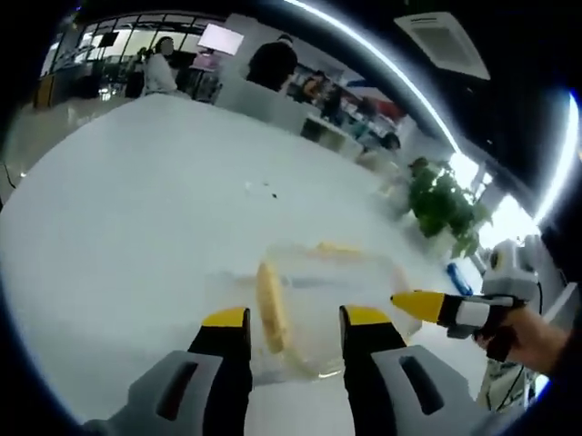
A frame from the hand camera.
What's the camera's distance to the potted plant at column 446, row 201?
46.1 centimetres
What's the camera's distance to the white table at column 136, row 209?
17.0 centimetres
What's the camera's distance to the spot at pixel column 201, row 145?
35.6 centimetres
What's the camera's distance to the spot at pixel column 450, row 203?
44.8 centimetres
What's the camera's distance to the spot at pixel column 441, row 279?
45.2 centimetres
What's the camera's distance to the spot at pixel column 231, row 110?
72.0 centimetres
